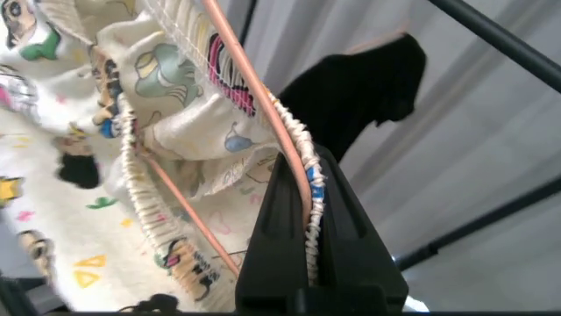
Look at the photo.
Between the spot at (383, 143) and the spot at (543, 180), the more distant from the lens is the spot at (383, 143).
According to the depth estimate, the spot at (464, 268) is 109.2cm from the camera.
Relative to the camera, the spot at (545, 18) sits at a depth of 65.5cm.
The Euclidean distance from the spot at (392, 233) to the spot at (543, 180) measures 60.7cm.
